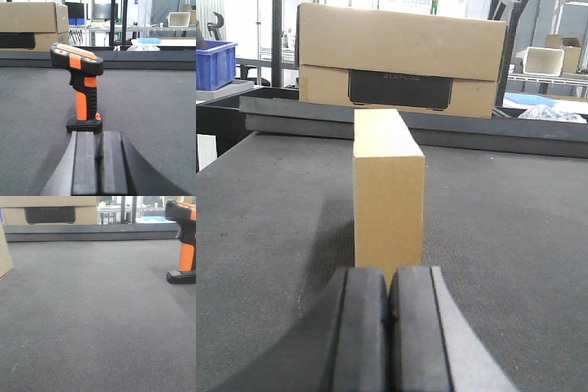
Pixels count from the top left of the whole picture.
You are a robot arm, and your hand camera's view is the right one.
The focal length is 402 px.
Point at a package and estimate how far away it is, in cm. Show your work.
Location: (388, 189)
Opposite edges: (354, 196), (423, 196)
Apparent span = 423 - 354 = 69 px
True span ~ 5.5 cm
Distance from the camera = focal length * true span / apparent span = 402 * 5.5 / 69 = 32.0 cm
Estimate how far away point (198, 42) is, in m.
1.639
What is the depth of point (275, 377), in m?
0.070
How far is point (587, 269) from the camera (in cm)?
48.0
